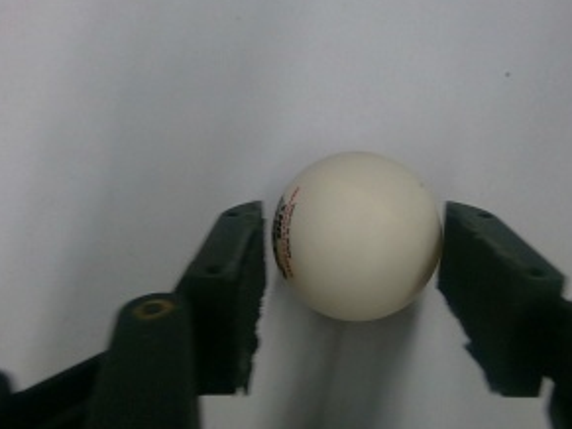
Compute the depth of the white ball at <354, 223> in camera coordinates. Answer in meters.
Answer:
Roughly 0.076 m.
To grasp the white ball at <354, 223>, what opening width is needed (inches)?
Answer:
Around 1.3 in across.
